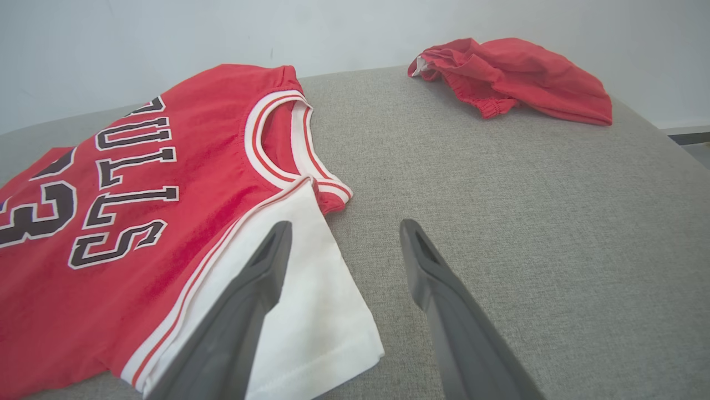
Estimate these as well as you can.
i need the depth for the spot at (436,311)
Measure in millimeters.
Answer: Roughly 76 millimeters
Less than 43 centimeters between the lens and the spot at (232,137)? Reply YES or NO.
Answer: YES
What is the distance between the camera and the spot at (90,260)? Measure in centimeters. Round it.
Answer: Roughly 19 centimeters
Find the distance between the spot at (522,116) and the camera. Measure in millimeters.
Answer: Roughly 278 millimeters
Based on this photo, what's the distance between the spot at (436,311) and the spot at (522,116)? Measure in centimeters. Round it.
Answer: Roughly 28 centimeters
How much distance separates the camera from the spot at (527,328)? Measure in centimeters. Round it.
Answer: Roughly 15 centimeters
